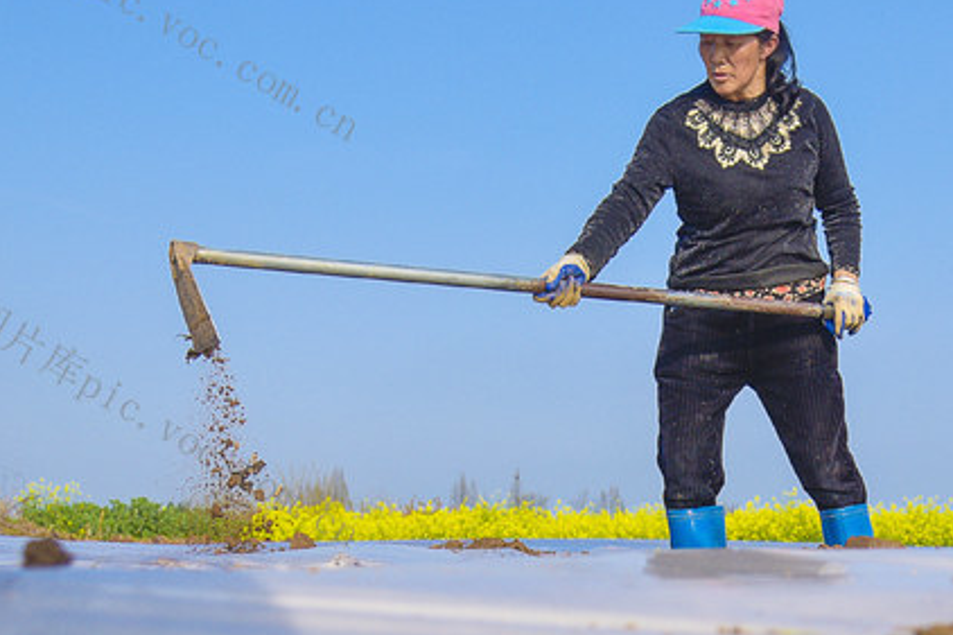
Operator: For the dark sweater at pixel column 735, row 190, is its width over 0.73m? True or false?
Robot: false
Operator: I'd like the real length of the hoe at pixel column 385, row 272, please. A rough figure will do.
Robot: about 1.8m
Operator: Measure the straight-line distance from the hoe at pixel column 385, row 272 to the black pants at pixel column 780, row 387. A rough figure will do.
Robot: about 1.1m
